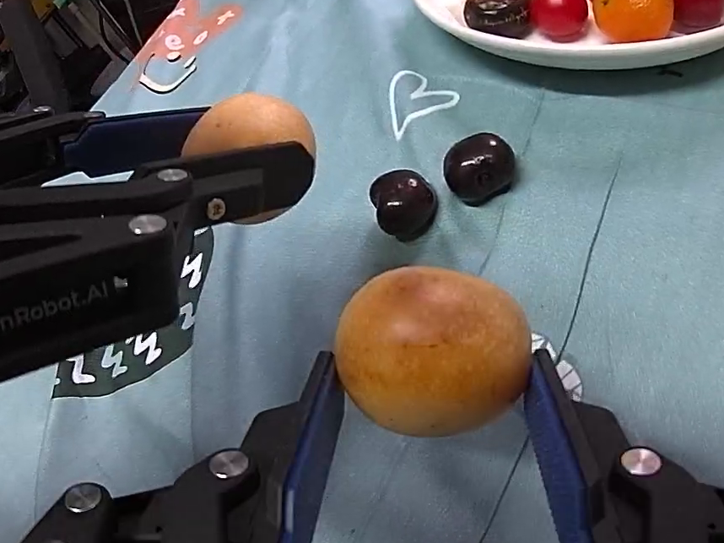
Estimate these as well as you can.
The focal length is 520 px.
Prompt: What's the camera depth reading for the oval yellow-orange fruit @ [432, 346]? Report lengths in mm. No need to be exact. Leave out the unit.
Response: 99

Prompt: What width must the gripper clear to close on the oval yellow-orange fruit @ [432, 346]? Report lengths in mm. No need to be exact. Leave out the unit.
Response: 42

